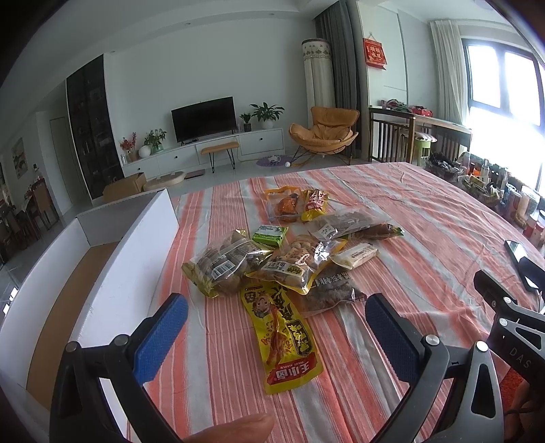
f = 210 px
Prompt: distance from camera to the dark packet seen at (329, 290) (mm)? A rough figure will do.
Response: 252

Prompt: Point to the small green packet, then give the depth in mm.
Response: (269, 235), 371mm

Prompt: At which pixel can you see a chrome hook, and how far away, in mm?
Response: not in view

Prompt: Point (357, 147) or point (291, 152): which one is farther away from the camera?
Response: point (291, 152)

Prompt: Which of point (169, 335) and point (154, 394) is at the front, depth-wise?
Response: point (169, 335)

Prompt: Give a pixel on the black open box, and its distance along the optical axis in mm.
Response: no black open box in view

